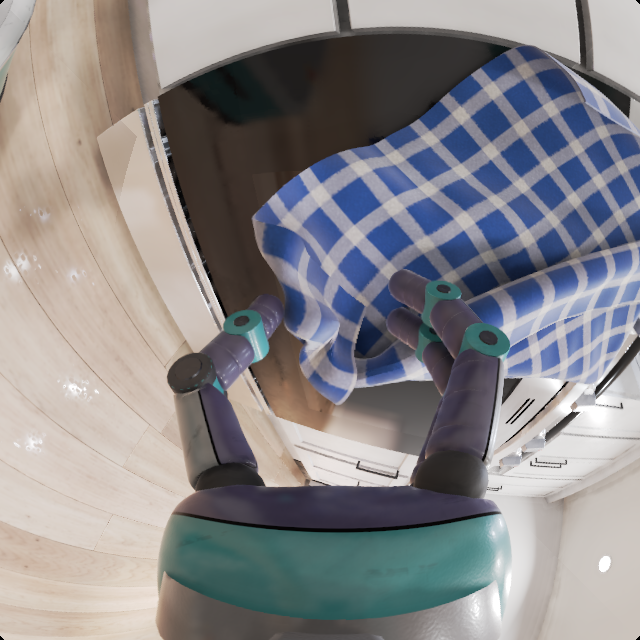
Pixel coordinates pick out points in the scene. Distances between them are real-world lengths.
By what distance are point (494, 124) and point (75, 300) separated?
0.627 m

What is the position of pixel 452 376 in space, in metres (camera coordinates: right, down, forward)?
(0.035, 0.015, 0.064)

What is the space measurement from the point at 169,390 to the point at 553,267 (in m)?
0.776

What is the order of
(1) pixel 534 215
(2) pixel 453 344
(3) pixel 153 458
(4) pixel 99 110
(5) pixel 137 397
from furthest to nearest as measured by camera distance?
(3) pixel 153 458
(5) pixel 137 397
(4) pixel 99 110
(1) pixel 534 215
(2) pixel 453 344

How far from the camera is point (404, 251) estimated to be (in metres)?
0.170

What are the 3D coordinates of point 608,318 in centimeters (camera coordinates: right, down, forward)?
(25.6, -0.1, 14.2)

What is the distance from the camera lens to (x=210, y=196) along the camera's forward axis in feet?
0.962

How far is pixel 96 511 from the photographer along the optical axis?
0.375 meters

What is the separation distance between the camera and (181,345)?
0.655 m

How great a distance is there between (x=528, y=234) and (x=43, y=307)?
0.636 meters

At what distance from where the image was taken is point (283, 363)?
497 millimetres

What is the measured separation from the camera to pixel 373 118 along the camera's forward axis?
179 millimetres

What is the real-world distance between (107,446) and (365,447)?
0.773 metres

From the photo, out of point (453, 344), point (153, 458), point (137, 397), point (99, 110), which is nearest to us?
point (453, 344)

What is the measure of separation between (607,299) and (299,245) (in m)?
0.240

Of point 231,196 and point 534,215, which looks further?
point 231,196

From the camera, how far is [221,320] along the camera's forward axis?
18.72 inches

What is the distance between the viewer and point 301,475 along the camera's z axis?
1973 millimetres

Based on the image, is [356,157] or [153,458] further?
[153,458]

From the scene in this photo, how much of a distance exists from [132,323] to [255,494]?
1.981ft

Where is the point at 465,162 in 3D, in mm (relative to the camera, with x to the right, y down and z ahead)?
(104, -113, 152)

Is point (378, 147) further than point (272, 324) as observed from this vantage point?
Yes

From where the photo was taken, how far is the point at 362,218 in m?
0.162
